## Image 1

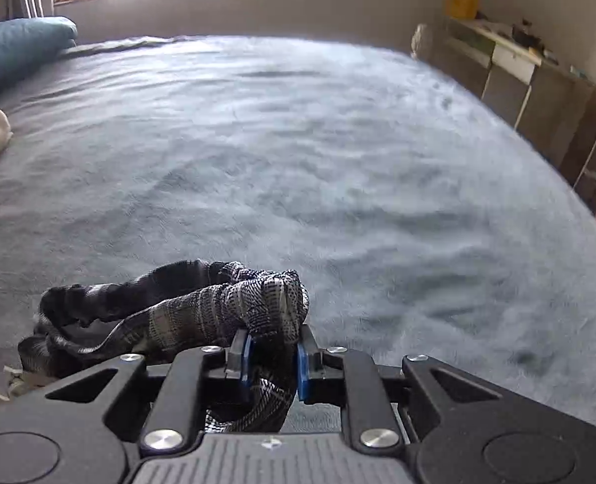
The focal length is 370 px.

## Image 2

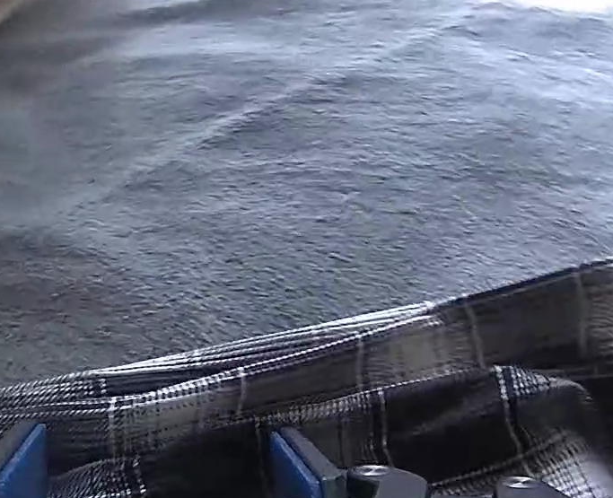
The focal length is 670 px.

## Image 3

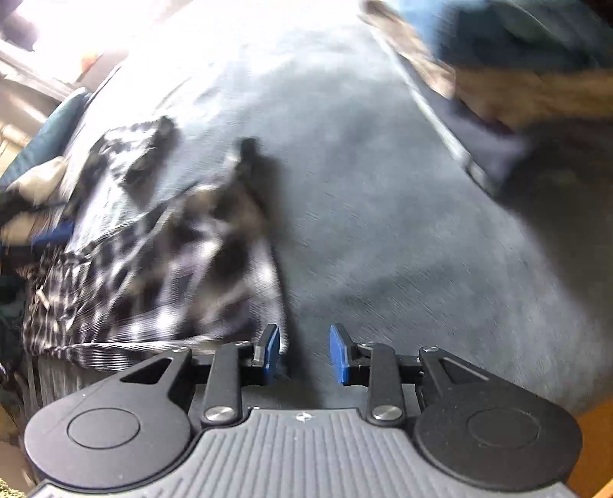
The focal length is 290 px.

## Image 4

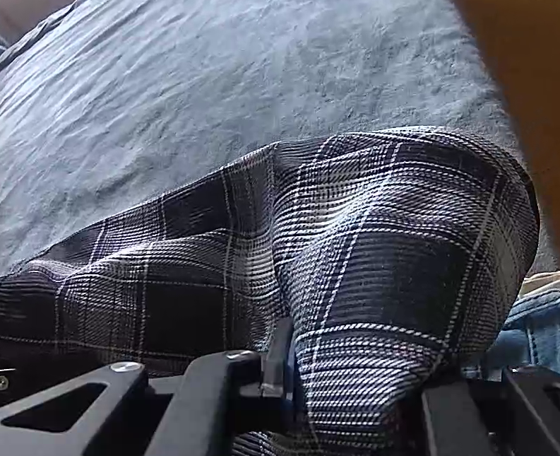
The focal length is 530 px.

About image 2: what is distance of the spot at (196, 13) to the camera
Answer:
12.9 inches.
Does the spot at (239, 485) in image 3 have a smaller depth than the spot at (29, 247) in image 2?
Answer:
Yes.
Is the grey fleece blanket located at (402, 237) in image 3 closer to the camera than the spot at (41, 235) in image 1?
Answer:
Yes.
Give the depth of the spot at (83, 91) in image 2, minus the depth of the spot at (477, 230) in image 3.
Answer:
5.3 inches.
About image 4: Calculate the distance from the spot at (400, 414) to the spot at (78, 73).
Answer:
45.2 inches.
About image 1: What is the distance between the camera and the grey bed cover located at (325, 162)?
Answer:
22.5 inches.
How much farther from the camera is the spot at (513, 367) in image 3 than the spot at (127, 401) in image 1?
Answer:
2.1 inches.
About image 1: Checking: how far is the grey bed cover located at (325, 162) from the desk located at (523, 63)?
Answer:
49.8 inches.
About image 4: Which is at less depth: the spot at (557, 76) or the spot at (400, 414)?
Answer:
The spot at (400, 414).
